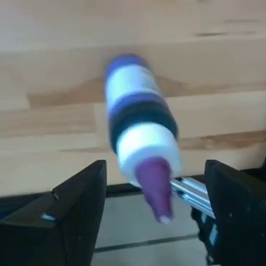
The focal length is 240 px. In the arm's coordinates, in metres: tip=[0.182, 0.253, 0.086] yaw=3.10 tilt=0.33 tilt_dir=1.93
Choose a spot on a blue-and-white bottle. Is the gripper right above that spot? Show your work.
Blue-and-white bottle: at (139, 143)
Going straight down, the gripper lands at: (136, 80)
Offset right in the image: about -0.010 m
Offset up in the image: about 0.017 m, after correcting for the viewing angle (in raw pixels, the point is below the landing spot)
Image right, in the arm's axes = (cos(yaw), sin(yaw)) = (cos(3.10), sin(3.10)) = (-0.999, 0.042)
Image up, in the arm's axes = (-sin(yaw), cos(yaw)) = (-0.042, -0.999)
Move = offset right * image right + offset up * image up = -0.010 * (-0.999, 0.042) + 0.017 * (-0.042, -0.999) = (0.009, -0.017) m
Target = tip + move = (0.182, 0.253) + (0.009, -0.017) = (0.191, 0.236) m
Length of the move = sqrt(0.009^2 + (-0.017)^2) = 0.019 m
Lined up (within 0.02 m)? 0.019 < 0.02, so yes
